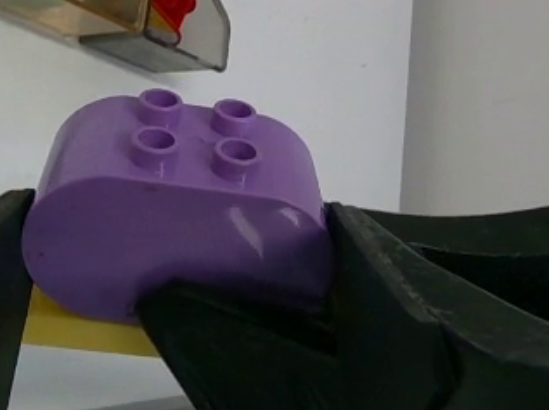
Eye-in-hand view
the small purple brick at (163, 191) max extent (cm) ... 5.7
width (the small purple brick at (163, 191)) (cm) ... 3.9
